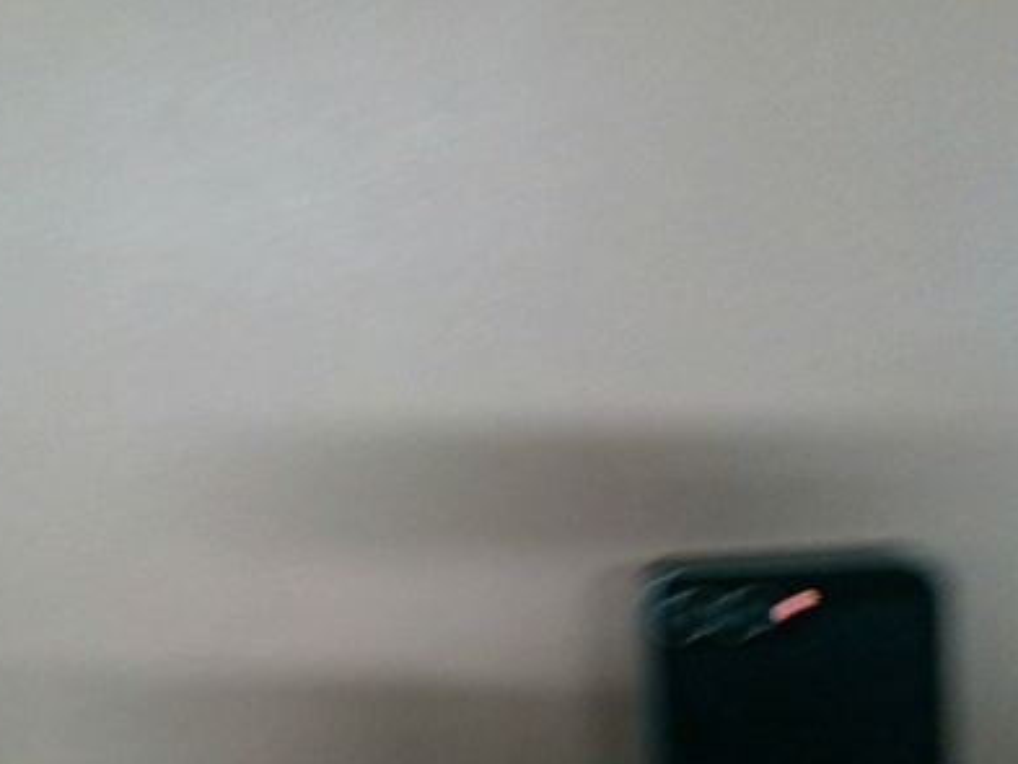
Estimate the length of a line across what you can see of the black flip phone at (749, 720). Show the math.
True size: about 6.2 cm
Edges: (642, 724), (940, 713)
Apparent size = sqrt((940 - 642)^2 + (724 - 713)^2) = 298 px
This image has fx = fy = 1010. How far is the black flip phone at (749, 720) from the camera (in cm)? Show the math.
Distance = focal length * true size / apparent size = 1010 * 6.2 / 298 = 21.0 cm
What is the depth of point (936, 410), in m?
0.242
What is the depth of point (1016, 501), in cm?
24.3
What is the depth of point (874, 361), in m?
0.242
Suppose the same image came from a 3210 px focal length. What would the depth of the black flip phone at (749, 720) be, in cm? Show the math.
Distance = focal length * true size / apparent size = 3210 * 6.2 / 298 = 66.8 cm
